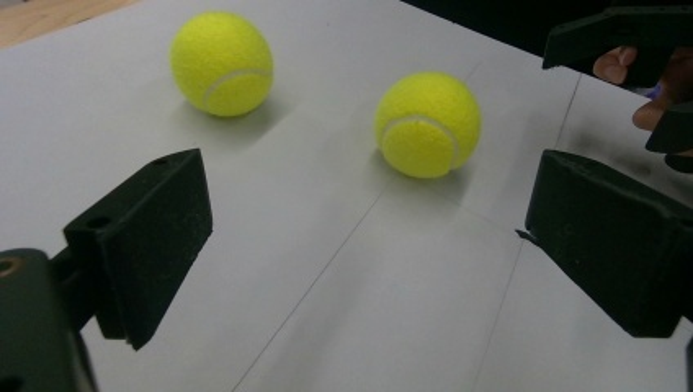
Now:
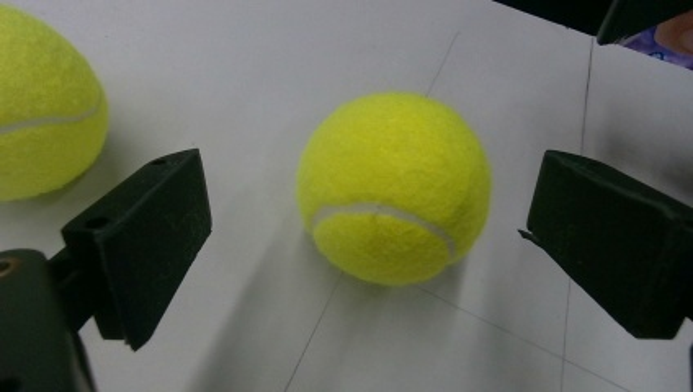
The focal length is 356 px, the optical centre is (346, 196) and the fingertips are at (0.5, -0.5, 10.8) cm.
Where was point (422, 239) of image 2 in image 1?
[440, 135]
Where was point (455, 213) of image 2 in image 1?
[458, 124]
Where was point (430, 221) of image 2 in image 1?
[445, 125]
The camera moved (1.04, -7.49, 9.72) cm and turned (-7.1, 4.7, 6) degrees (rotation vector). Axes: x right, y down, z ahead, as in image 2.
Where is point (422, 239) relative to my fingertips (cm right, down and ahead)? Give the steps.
In image 1: (440, 135)
Lens distortion: small
Without the rotation = (440, 135) rotated by (7.1, -4.7, -6) degrees = (403, 82)
Parallax in y = 82 − 239 = -157 px
Pixels from centre = 82 − 196 = -114 px
Depth = (focal length × move down − pixels from centre × move ahead) / parallax = (356 × (-7.49) − (-114) × 9.72) / (-157) = (-2666.44 − (-1108.08)) / (-157) = -1558.36 / (-157) = 9.9 cm
Right of the camera = (x − centre x) × depth / focal length = (422 − 346) × 9.9 / 356 = 2.1 cm
Down from the camera = (y − centre y) × depth / focal length = (239 − 196) × 9.9 / 356 = 1.2 cm
From the fingertips = (right, down, depth) − fingertips = (2.1, 1.2, 9.9) − (0.5, -0.5, 10.8) = (1.6, 1.7, -0.9) cm
Between the fingers? maybe
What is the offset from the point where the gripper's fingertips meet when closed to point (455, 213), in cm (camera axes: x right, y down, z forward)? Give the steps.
In image 1: (458, 124)
Lens distortion: small
Without the rotation = (458, 124) rotated by (7.1, -4.7, -6) degrees = (420, 69)
Parallax in y = 69 − 213 = -144 px
Pixels from centre = 69 − 196 = -127 px
Depth = (focal length × move down − pixels from centre × move ahead) / parallax = (356 × (-7.49) − (-127) × 9.72) / (-144) = (-2666.44 − (-1234.44)) / (-144) = -1432 / (-144) = 9.9 cm
Right of the camera = (x − centre x) × depth / focal length = (455 − 346) × 9.9 / 356 = 3.0 cm
Down from the camera = (y − centre y) × depth / focal length = (213 − 196) × 9.9 / 356 = 0.5 cm
From the fingertips = (right, down, depth) − fingertips = (3.0, 0.5, 9.9) − (0.5, -0.5, 10.8) = (2.5, 1.0, -0.9) cm
Between the fingers? maybe
